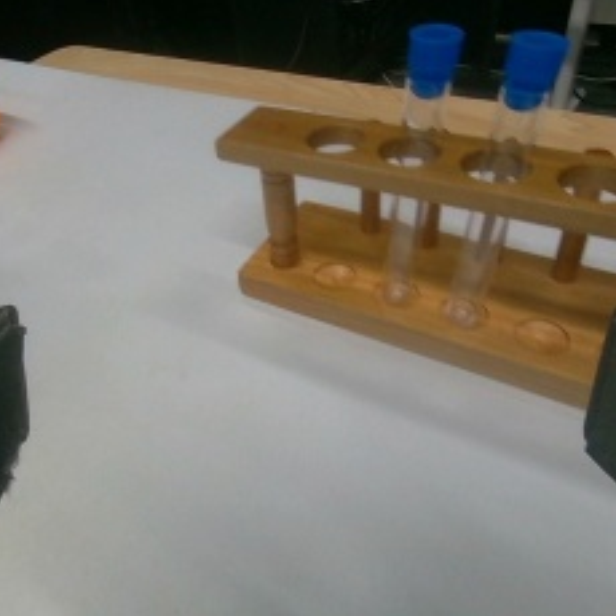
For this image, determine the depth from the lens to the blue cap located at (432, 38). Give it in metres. 0.182 m
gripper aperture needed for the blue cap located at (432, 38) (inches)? 0.6 in
